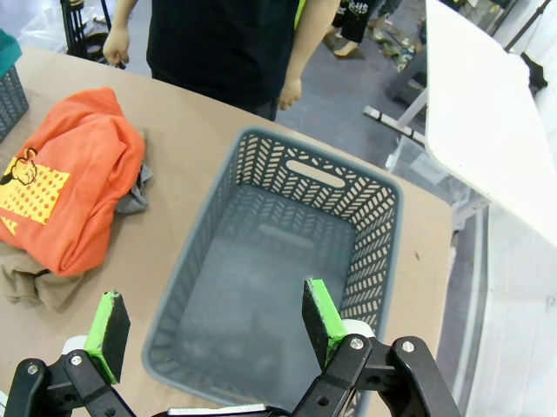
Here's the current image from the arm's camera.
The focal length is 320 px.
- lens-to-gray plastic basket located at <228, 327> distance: 15 inches
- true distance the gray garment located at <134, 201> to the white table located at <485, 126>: 35 inches
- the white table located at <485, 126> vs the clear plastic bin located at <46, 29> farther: the clear plastic bin
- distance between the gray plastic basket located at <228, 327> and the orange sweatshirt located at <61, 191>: 11 inches
